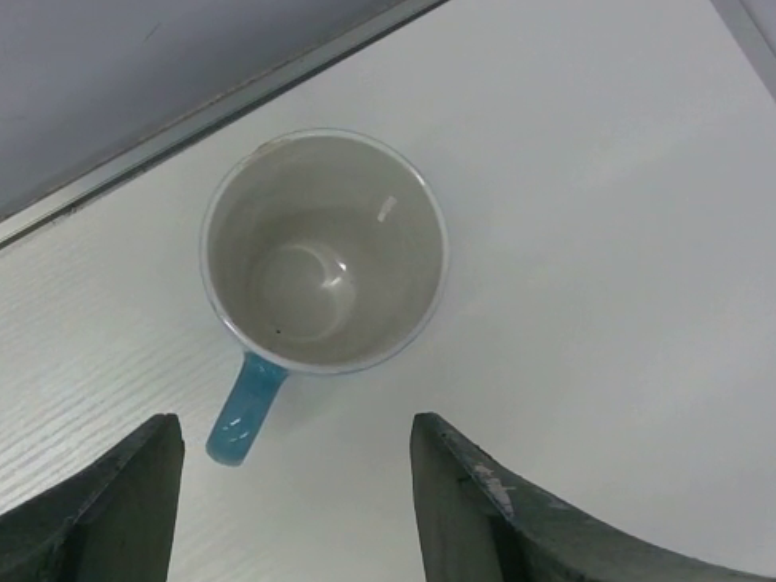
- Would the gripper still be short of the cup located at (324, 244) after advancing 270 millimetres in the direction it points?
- no
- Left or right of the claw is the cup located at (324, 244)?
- From what I can see, right.
